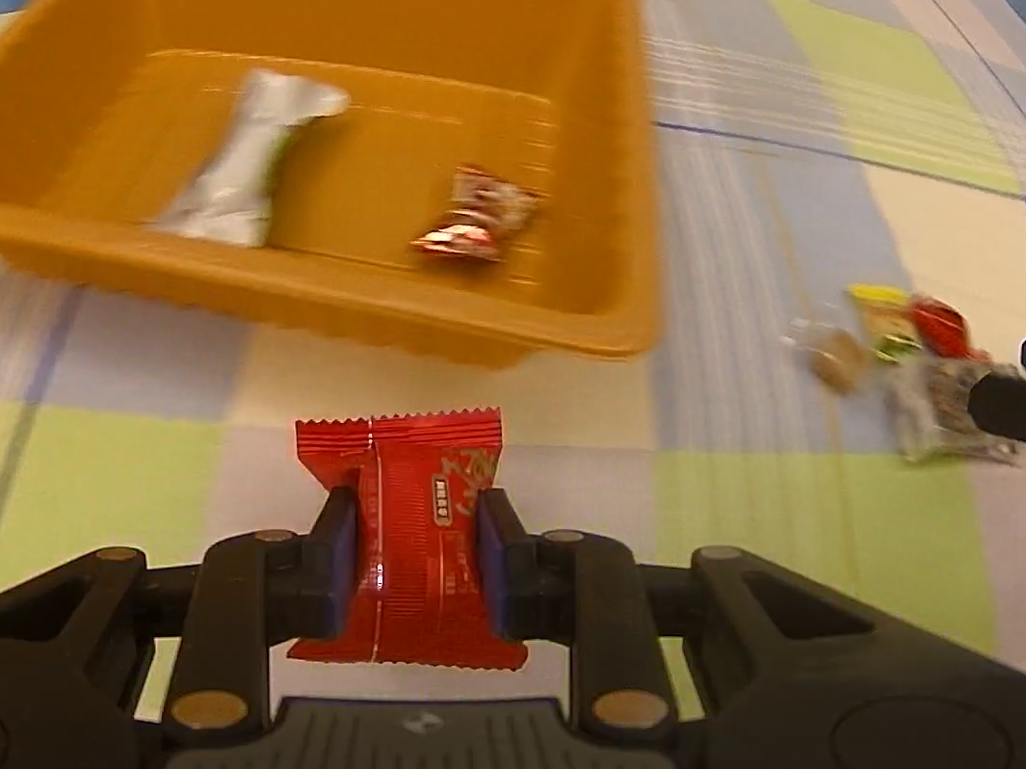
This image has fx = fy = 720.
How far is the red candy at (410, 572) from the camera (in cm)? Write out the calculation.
True size ~ 5.4 cm
Edge pixels: (408, 661), (414, 415)
Size in the image = sqrt((414 - 408)**2 + (661 - 415)**2) = 246 px
Depth = focal length * true size / size in the image = 720 * 5.4 / 246 = 15.8 cm
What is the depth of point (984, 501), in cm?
22.8
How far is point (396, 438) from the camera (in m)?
0.15
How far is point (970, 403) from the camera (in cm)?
18.4
